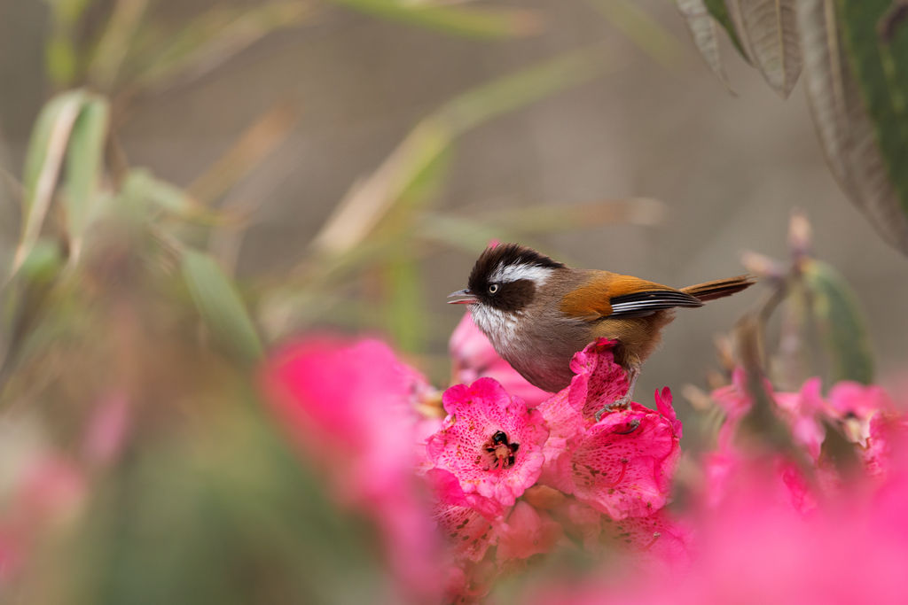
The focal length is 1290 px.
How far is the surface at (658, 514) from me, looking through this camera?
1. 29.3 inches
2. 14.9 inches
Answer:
2. 14.9 inches
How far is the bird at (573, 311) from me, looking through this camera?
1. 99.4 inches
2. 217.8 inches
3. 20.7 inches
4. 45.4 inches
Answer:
3. 20.7 inches
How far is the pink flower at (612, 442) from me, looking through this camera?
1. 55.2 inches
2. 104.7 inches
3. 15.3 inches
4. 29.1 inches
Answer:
3. 15.3 inches
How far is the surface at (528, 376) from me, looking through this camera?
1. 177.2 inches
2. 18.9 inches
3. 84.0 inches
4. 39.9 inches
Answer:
2. 18.9 inches
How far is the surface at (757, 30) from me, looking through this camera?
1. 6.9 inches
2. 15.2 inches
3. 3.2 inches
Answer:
2. 15.2 inches
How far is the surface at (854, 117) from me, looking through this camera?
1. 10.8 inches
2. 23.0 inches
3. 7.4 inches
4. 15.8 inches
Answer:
4. 15.8 inches
